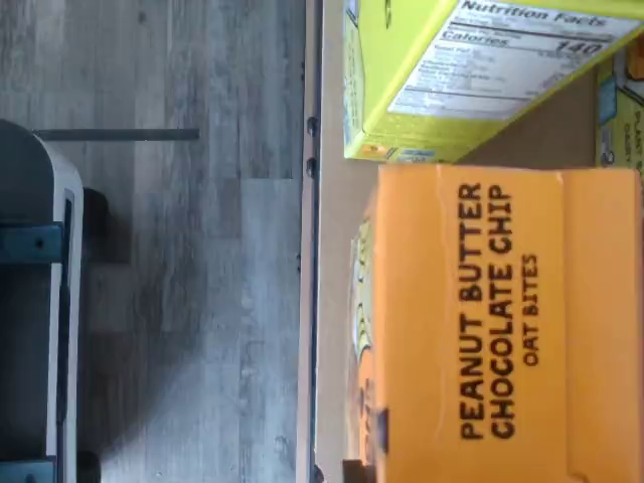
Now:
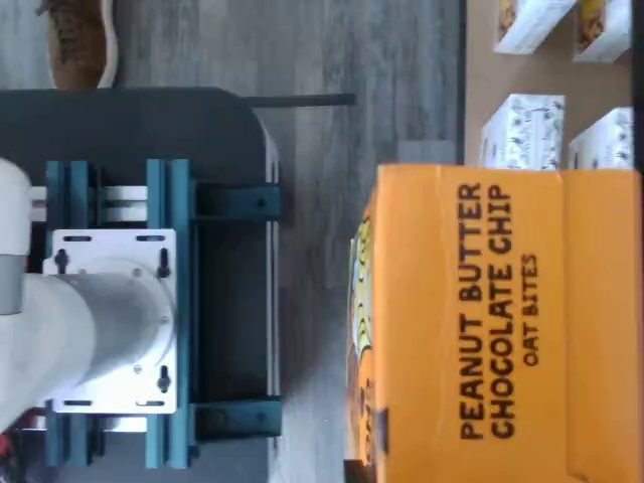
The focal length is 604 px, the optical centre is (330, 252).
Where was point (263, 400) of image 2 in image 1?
[35, 462]
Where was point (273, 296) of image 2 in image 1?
[61, 344]
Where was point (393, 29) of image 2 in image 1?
[238, 67]
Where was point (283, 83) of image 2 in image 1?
[121, 116]
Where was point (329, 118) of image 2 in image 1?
[170, 153]
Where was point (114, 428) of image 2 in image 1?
out of view
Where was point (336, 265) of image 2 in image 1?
[174, 306]
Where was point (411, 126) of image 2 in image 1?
[254, 163]
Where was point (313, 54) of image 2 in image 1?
[154, 88]
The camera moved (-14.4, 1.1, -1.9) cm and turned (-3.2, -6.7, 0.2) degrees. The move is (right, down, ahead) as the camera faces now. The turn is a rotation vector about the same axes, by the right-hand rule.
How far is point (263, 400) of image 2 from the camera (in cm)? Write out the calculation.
Same point in image 1: (35, 462)
Lens distortion: small
Without the rotation = (35, 462) rotated by (3.2, 6.7, -0.2) degrees = (123, 417)
Shift in x = 123 - 263 = -140 px
Pixels from centre = 123 - 330 = -207 px
Depth = (focal length · move right - pixels from centre · move ahead) / shift = (604 · (-14.4) - (-207) · (-1.9)) / (-140) = (-8697.6 - 393.3) / (-140) = -9090.9 / (-140) = 64.9 cm
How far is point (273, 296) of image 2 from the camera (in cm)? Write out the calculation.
Same point in image 1: (61, 344)
Lens distortion: small
Without the rotation = (61, 344) rotated by (3.2, 6.7, -0.2) degrees = (144, 307)
Shift in x = 144 - 273 = -129 px
Pixels from centre = 144 - 330 = -186 px
Depth = (focal length · move right - pixels from centre · move ahead) / shift = (604 · (-14.4) - (-186) · (-1.9)) / (-129) = (-8697.6 - 353.4) / (-129) = -9051 / (-129) = 70.2 cm
